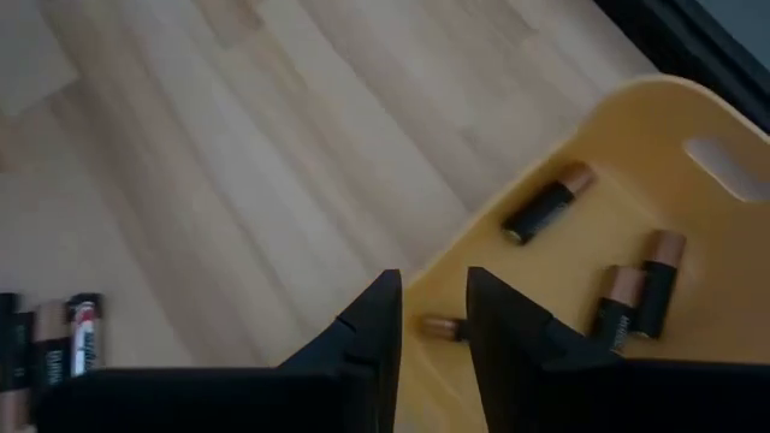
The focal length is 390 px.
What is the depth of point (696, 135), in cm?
14.9
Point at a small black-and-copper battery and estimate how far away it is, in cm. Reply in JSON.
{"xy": [619, 302], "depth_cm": 16.7}
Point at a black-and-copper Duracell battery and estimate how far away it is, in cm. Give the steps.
Position in the image: (544, 208)
Edge pixels: (510, 237), (589, 168)
Span in the image = sqrt((589 - 510)^2 + (237 - 168)^2) = 105 px
Real span: about 4.8 cm
Distance from the camera = focal length * real span / span in the image = 390 * 4.8 / 105 = 17.8 cm
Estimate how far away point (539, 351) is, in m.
0.062
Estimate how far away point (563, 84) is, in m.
0.205
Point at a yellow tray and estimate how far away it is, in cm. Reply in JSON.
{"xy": [653, 191], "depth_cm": 17.9}
